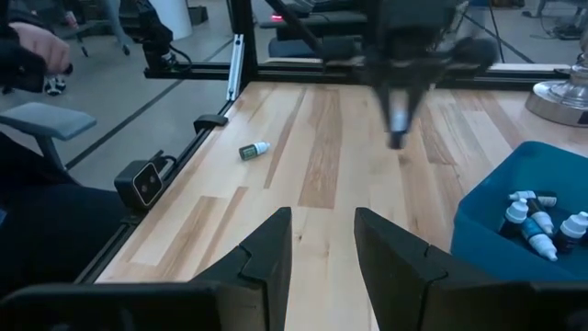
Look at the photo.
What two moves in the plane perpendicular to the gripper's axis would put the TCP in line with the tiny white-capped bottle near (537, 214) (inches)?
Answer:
10.1 right, 4.2 down
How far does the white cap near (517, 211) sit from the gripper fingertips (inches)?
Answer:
11.7
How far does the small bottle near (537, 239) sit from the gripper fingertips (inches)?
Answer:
12.3
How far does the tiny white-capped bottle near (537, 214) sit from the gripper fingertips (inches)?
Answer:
13.3
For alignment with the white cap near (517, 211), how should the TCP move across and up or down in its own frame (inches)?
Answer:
8.7 right, 3.7 down
